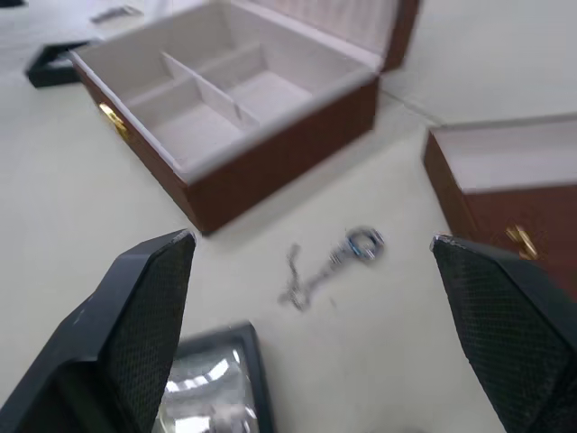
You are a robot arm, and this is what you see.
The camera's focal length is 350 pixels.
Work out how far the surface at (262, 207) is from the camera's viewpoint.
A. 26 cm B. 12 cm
A
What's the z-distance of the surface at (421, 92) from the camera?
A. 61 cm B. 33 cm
B
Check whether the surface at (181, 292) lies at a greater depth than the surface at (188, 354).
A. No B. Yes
A
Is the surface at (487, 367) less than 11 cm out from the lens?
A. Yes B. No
A
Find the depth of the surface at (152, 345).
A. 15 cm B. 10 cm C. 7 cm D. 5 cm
C
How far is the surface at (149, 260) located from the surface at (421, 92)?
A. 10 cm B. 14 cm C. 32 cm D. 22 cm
C
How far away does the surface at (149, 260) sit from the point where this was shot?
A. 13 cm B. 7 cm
B
